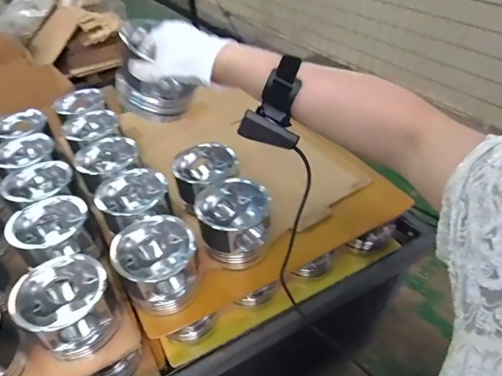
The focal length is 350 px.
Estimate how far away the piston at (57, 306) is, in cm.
47.7
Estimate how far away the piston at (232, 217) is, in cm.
55.8
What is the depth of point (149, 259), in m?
0.466
